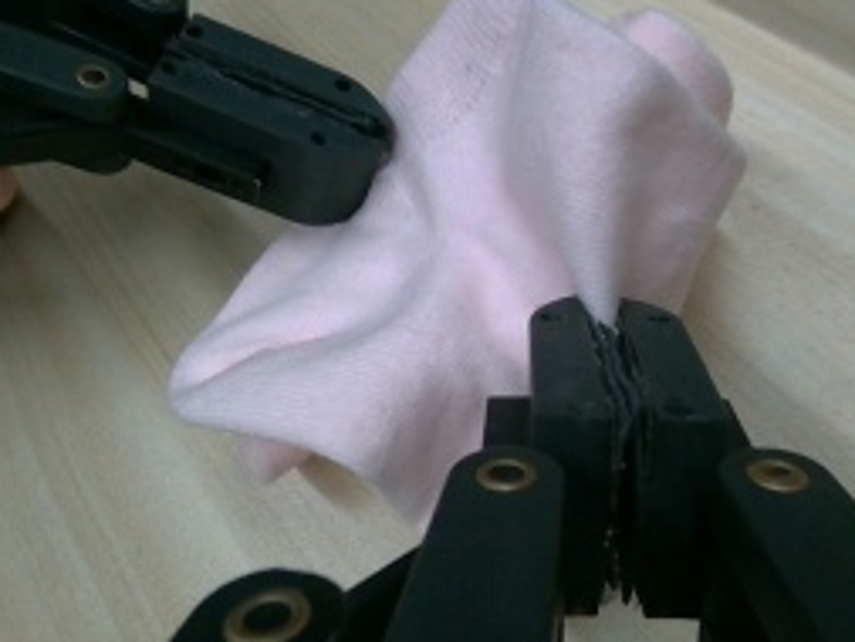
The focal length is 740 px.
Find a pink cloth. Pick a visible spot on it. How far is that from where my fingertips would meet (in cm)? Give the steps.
Where the fingertips would meet: pixel (594, 356), depth ≈ 11.2 cm
Pink cloth: pixel (555, 187), depth ≈ 8.9 cm
Forward = object depth - fingertip depth = 8.9 - 11.2 = -2.3 cm
Right of the fingertips ≈ -0.6 cm
Down from the fingertips ≈ -2.2 cm
Straight-line distance = √(forward² + right² + down²) = √((-2.3)² + (-0.6)² + (-2.2)²) = 3.2 cm
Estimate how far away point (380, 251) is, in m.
0.113
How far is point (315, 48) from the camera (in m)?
0.194
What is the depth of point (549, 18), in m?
0.088
